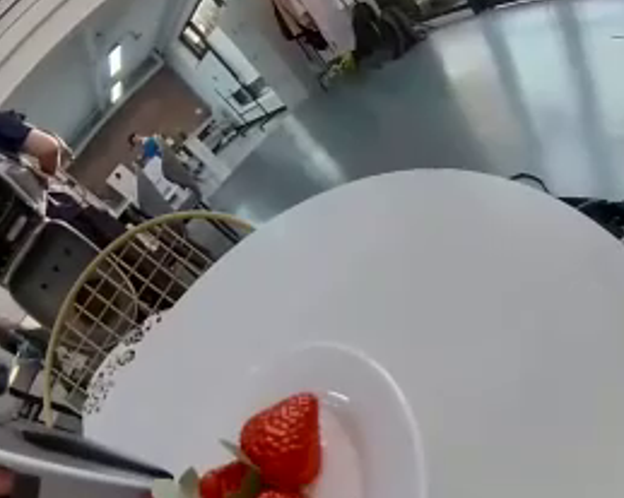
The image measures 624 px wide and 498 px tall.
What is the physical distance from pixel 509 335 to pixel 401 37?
4.018 meters

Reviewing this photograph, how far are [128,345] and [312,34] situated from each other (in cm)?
431.0

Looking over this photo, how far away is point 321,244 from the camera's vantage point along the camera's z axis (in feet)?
0.883

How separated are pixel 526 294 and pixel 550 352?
2.9 cm

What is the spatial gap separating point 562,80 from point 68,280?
2313mm

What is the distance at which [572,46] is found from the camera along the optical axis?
5.933ft

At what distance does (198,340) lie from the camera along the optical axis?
0.308 m

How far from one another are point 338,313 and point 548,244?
0.370 ft

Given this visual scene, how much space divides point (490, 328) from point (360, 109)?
10.982 feet

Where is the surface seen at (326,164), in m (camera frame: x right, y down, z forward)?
(0.096, -0.619, 2.785)

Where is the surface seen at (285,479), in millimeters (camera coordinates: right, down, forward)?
(-14, 88, 125)

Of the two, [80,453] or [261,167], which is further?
[261,167]

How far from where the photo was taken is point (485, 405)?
0.106m

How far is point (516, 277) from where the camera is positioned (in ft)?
0.439

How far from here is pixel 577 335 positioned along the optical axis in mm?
99

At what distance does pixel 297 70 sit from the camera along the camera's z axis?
15.549 ft

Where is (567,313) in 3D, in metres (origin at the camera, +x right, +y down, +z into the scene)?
(0.089, 0.019, 0.108)

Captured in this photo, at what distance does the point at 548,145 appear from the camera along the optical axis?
4.438 feet

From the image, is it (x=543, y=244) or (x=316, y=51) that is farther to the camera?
(x=316, y=51)

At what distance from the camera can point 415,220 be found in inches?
8.29

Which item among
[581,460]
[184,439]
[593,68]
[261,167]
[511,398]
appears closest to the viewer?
[581,460]

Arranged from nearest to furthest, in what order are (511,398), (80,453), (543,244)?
(511,398), (543,244), (80,453)

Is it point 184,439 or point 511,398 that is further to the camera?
point 184,439
